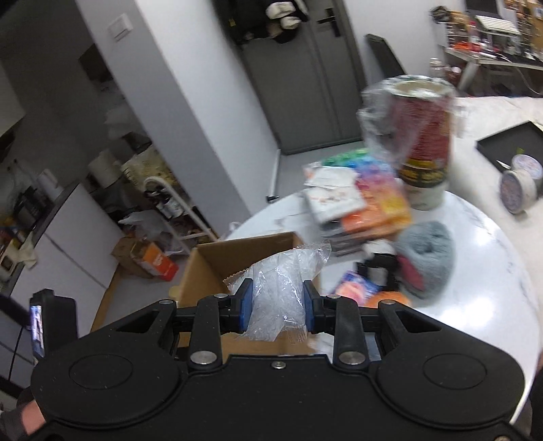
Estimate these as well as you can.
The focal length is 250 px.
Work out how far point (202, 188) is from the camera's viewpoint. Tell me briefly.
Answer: It's roughly 1.14 m from the lens.
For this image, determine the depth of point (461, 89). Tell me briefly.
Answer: About 1.11 m.
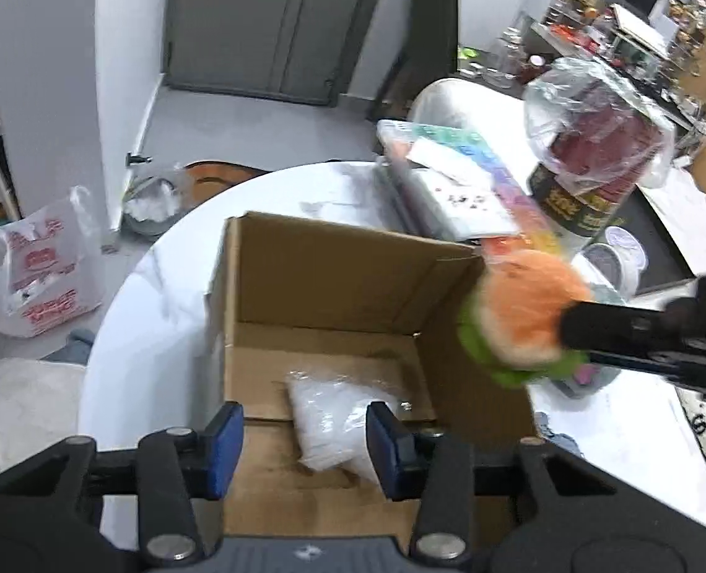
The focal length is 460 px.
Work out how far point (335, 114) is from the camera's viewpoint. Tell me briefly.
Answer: It's roughly 1.87 m from the lens.
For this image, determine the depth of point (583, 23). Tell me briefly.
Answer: About 1.47 m.
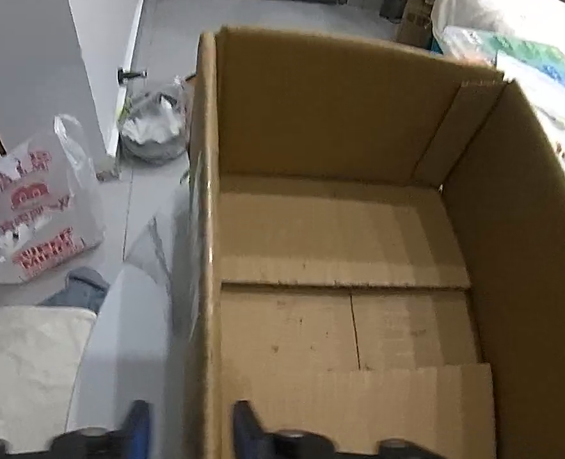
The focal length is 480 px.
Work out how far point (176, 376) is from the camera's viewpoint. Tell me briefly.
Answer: It's roughly 0.21 m from the lens.
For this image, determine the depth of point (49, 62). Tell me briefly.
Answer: About 0.80 m.
